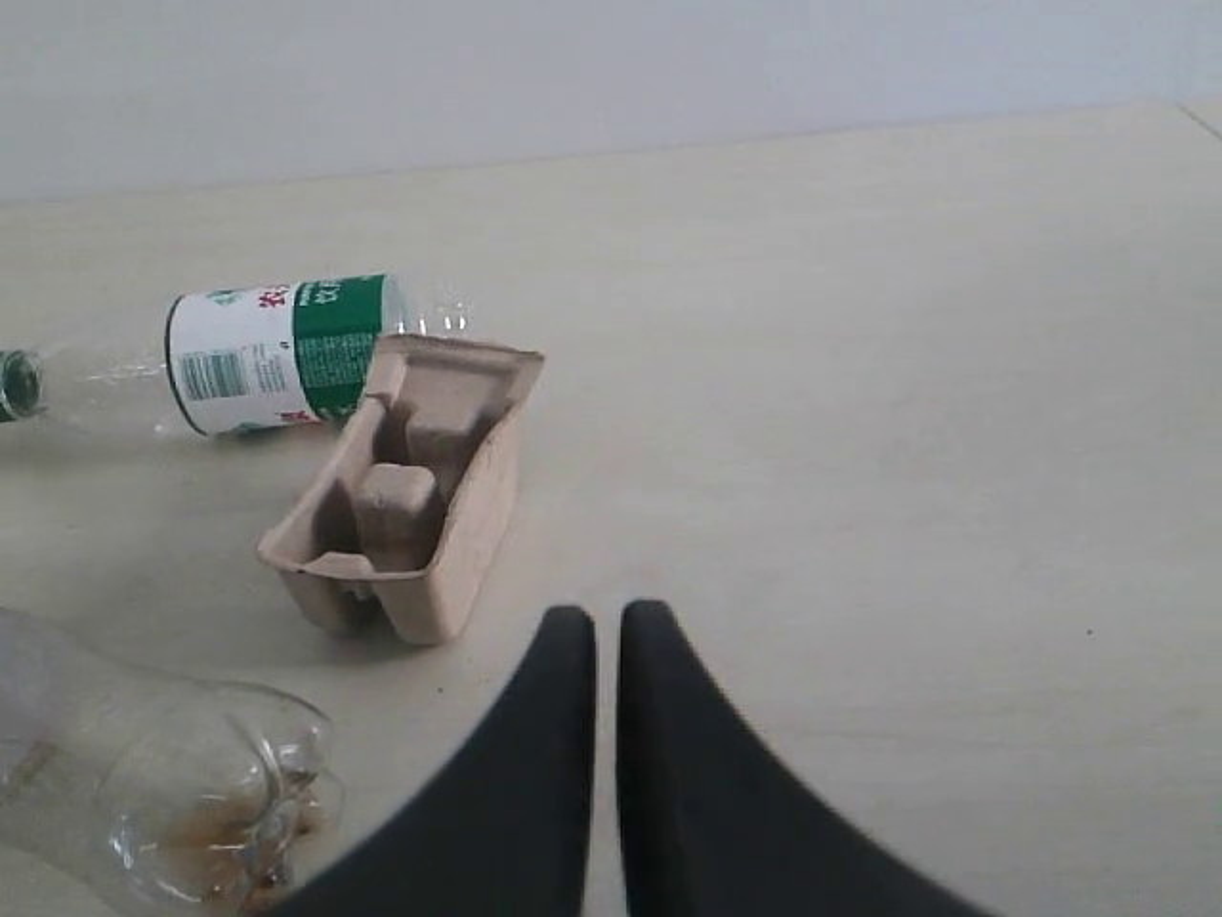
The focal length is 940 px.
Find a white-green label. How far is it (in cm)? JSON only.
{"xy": [268, 354], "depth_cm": 40.1}
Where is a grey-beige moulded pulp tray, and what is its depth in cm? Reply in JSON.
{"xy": [413, 490], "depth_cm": 32.6}
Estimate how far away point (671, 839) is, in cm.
6.9
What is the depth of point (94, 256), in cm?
59.6
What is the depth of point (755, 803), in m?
0.074
